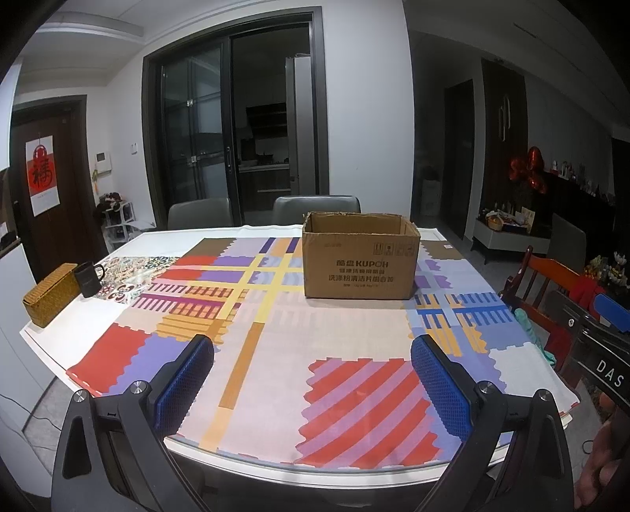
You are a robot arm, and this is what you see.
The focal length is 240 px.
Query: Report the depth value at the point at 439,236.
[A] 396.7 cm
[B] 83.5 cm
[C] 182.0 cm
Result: B
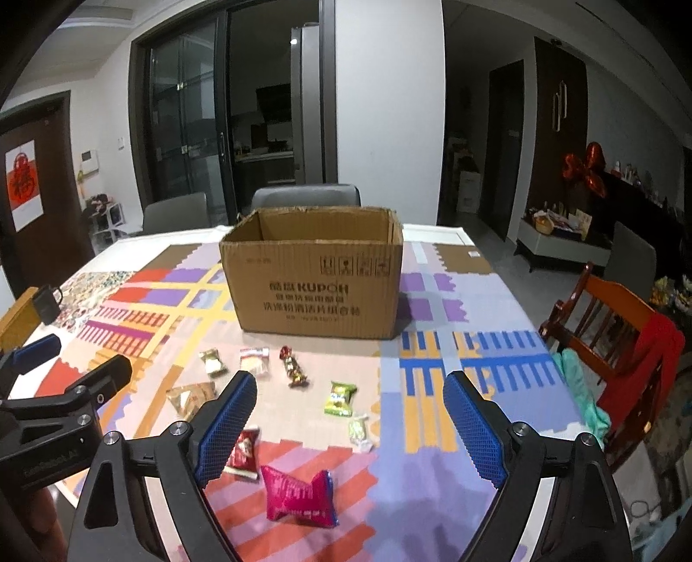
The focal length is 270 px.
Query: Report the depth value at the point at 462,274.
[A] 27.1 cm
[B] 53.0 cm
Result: B
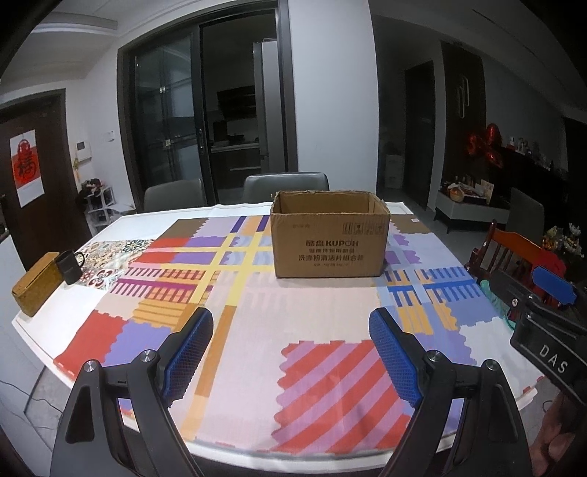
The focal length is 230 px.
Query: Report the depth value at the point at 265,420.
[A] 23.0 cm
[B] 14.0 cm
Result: A
